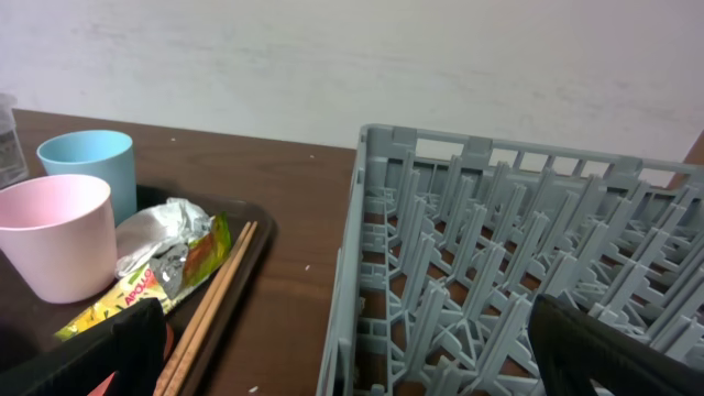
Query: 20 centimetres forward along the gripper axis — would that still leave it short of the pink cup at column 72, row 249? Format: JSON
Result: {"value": false}
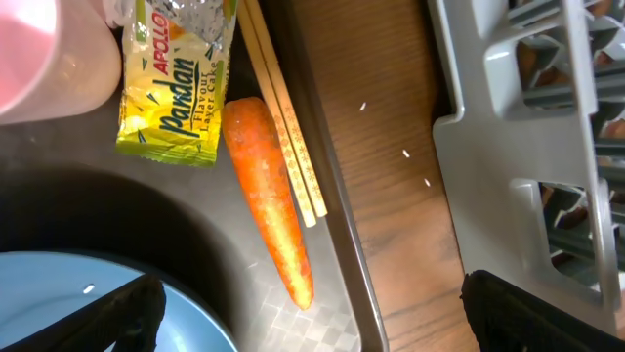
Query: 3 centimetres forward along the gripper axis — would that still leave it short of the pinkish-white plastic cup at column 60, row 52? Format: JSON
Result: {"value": true}
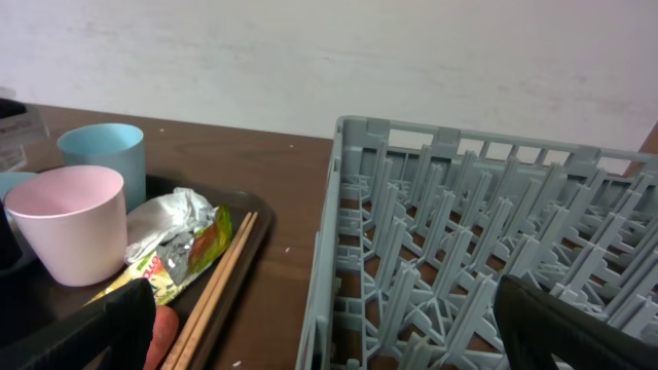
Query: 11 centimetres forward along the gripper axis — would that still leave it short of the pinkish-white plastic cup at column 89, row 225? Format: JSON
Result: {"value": true}
